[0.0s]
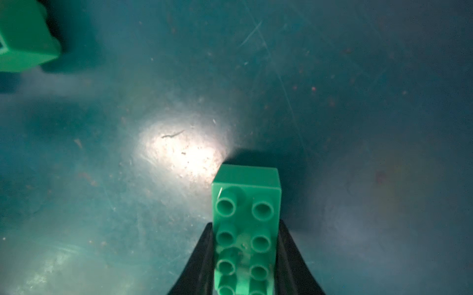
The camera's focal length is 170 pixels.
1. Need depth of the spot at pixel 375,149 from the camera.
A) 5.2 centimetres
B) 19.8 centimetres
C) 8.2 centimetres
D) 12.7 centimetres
C)
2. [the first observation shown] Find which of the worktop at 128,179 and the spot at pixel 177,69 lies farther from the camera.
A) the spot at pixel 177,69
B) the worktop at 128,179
B)
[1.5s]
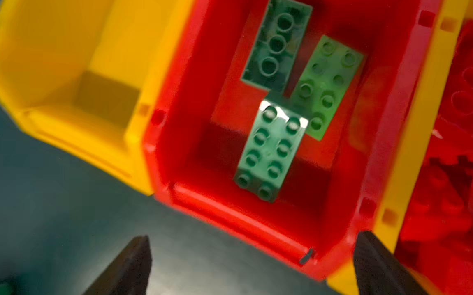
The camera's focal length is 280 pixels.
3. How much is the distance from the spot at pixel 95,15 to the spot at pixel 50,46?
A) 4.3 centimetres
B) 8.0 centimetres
A)
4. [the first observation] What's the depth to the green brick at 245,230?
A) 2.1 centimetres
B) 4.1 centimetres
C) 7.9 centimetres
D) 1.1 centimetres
C)
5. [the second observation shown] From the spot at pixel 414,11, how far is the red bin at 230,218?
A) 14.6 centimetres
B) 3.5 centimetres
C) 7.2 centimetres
A)
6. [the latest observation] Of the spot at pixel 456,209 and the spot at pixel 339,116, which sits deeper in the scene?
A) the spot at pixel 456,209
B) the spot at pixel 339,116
B)
